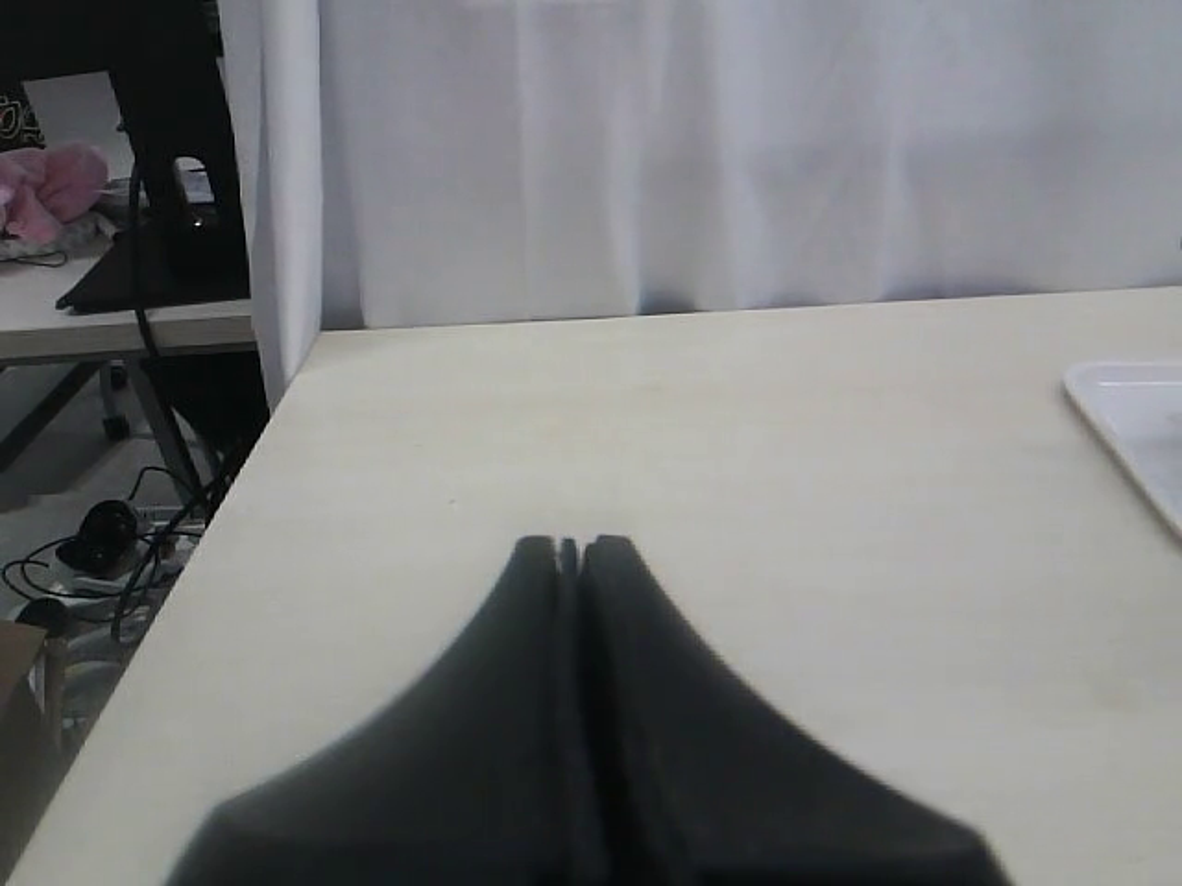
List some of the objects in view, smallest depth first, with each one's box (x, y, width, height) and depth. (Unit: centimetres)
1. white plastic tray: [1064, 362, 118, 175], 53.8 cm
2. white curtain: [222, 0, 960, 391], 61.3 cm
3. pink cloth: [0, 144, 107, 101], 90.3 cm
4. black headphones: [55, 500, 84, 78], 134.5 cm

